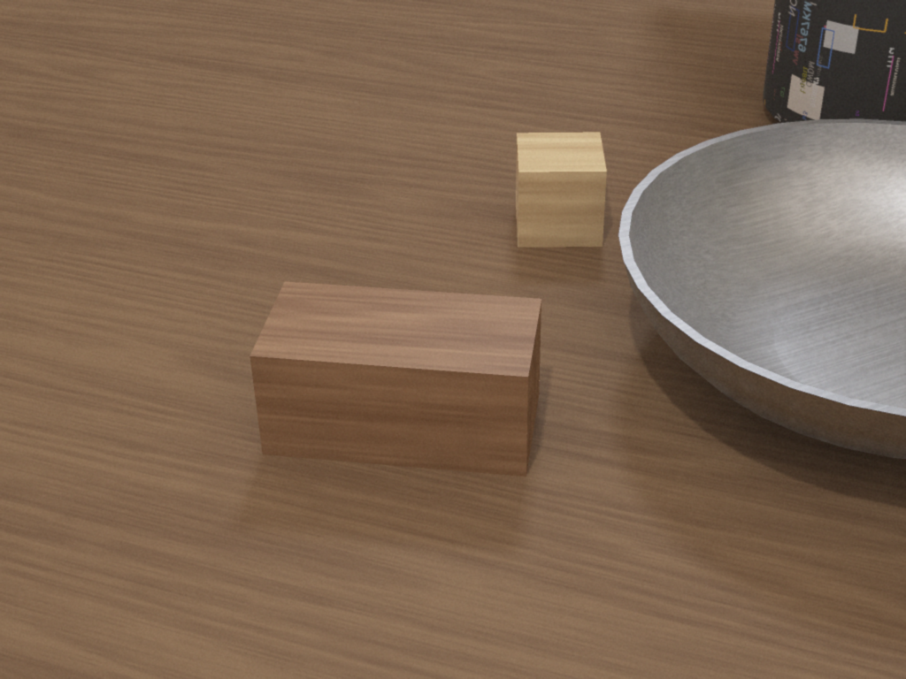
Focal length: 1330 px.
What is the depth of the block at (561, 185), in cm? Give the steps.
True span ≈ 4.2 cm
Edges: (561, 133), (561, 246)
Span in pixels = 246 - 133 = 113 px
Distance from the camera = focal length · true span / span in pixels = 1330 · 4.2 / 113 = 49.4 cm
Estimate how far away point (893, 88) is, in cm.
51.0
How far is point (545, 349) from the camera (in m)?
0.43
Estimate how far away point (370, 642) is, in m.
0.33
